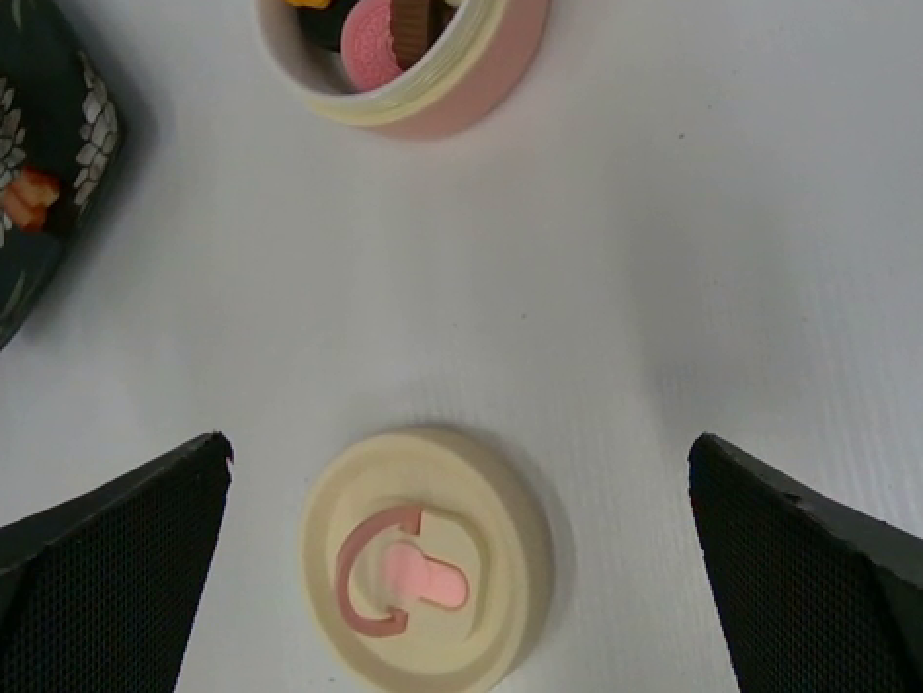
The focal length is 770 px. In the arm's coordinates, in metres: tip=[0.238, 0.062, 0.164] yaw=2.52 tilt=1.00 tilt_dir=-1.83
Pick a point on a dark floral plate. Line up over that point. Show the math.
Dark floral plate: pixel (0, 215)
Going straight down, the gripper lands at: (657, 407)
Gap right in the image ≈ -0.398 m
Gap up in the image ≈ 0.104 m
Image right, in the arm's axes = (cos(yaw), sin(yaw)) = (cos(2.52), sin(2.52)) = (-0.813, 0.582)
Image up, in the arm's axes = (-sin(yaw), cos(yaw)) = (-0.582, -0.813)
Move = gap right × image right + gap up × image up = -0.398 × (-0.813, 0.582) + 0.104 × (-0.582, -0.813) = (0.263, -0.316) m
New position = tip + move = (0.238, 0.062) + (0.263, -0.316) = (0.501, -0.254) m
Length of the move = √(0.263² + (-0.316)²) = 0.411 m
Lined up before the move (within 0.02 m)? 0.411 ≥ 0.02, so no
